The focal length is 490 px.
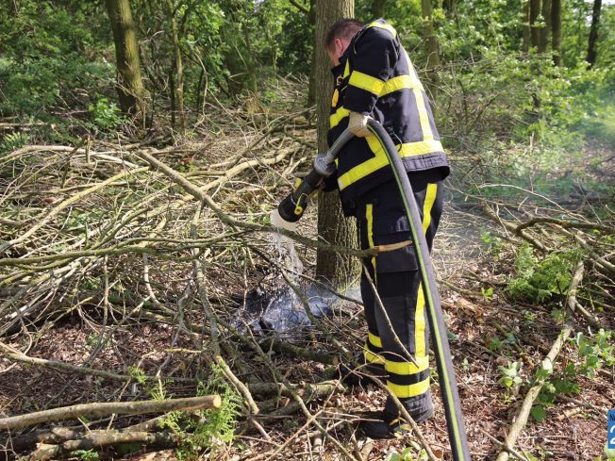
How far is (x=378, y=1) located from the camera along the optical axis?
906 cm

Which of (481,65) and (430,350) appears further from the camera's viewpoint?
(481,65)

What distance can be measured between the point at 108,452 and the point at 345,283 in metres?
1.87

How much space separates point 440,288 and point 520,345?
71cm

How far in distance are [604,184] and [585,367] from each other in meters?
4.87

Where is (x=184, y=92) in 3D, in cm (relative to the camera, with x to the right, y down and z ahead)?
(-194, -216, 763)

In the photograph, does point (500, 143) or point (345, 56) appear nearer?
point (345, 56)

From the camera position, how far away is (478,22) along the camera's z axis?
864 centimetres

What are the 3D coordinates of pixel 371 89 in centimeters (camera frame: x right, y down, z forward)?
(29, -65, 224)

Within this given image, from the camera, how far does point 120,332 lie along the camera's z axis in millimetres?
3168

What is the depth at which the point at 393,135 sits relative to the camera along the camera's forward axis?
2318 millimetres

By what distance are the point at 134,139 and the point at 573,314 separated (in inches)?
213

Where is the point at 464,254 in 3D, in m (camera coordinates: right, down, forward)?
(1.33, 0.20, 4.16)

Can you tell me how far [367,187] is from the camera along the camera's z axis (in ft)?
7.65

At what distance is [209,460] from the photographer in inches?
82.0

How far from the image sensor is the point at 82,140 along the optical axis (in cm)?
439

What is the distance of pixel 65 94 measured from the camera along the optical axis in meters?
7.08

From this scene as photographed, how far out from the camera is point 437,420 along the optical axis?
238 cm

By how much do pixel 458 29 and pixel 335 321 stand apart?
257 inches

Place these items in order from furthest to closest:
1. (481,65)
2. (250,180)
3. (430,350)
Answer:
1. (481,65)
2. (250,180)
3. (430,350)

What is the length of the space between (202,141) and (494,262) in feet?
12.3

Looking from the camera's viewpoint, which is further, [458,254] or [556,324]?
[458,254]

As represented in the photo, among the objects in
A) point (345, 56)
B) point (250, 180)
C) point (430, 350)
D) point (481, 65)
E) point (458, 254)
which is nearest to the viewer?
point (345, 56)
